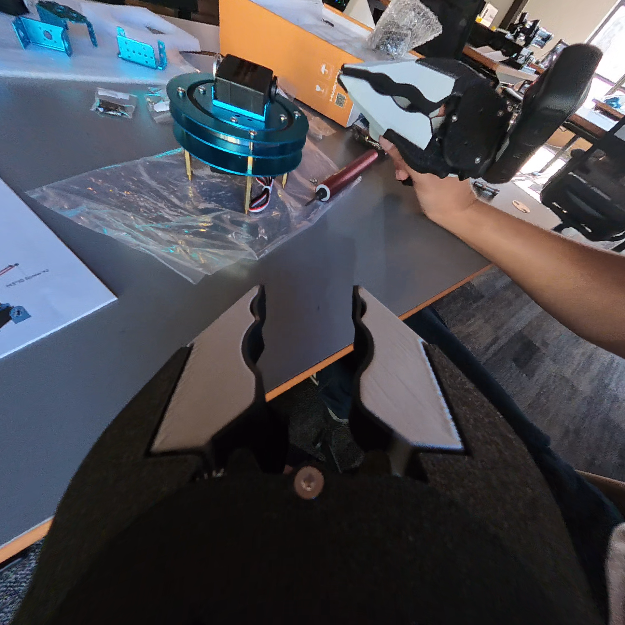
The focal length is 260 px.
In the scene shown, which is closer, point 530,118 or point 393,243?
point 530,118

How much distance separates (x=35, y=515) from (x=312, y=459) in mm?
793

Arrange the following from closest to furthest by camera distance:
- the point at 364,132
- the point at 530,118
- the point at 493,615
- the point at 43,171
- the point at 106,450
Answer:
the point at 493,615 → the point at 106,450 → the point at 530,118 → the point at 43,171 → the point at 364,132

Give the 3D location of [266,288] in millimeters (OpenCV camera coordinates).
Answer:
(-39, -20, 225)

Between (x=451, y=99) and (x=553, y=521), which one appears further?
(x=451, y=99)

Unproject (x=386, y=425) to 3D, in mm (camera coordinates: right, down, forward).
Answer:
(19, 29, 66)

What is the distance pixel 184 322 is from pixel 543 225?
0.59 m

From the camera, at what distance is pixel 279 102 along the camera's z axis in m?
0.26

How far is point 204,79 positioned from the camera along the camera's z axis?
23.7cm

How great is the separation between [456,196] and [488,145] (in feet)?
0.21

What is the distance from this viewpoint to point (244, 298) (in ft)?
0.39

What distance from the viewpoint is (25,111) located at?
26.0 centimetres

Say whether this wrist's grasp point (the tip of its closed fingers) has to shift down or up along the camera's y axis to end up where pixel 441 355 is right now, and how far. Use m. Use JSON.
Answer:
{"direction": "down", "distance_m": 0.029}

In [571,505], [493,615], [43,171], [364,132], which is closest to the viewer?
[493,615]

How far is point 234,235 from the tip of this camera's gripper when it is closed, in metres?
0.13

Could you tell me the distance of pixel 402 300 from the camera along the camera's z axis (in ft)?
0.86

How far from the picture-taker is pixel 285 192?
30.5cm

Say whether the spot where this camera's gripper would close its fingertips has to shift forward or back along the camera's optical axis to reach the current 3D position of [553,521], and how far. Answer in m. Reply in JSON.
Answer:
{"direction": "back", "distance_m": 0.103}

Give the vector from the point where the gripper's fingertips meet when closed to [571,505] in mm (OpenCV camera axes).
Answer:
(295, 234, 147)

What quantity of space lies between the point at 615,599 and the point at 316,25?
942mm

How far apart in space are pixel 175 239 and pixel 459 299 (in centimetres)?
158.6

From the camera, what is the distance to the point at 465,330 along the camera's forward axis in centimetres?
137.2

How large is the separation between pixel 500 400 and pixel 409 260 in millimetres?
263

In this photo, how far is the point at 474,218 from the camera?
323 millimetres

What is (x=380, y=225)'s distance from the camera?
32.3 centimetres

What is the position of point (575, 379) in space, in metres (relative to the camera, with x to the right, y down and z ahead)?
(1.395, 0.357, 1.391)
